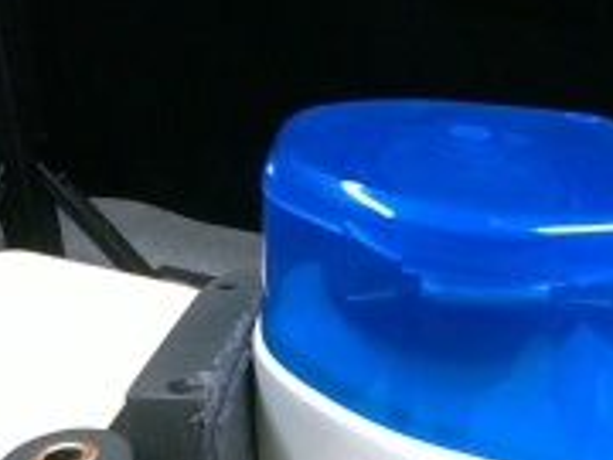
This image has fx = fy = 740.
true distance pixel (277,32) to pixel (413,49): 9 in
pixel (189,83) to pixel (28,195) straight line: 16 in
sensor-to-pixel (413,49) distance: 42 in
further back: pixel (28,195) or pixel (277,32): pixel (28,195)
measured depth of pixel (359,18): 43 in
